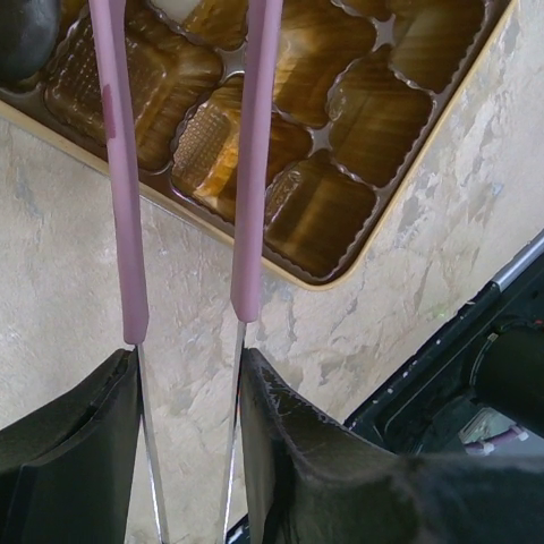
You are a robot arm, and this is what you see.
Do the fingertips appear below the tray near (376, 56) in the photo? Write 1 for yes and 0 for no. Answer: 1.
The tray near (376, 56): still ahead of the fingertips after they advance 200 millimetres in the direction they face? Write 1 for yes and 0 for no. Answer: 0
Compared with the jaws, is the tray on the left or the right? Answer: Should be right.
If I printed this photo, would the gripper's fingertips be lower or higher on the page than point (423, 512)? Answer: In the photo, the gripper's fingertips appear higher than point (423, 512).
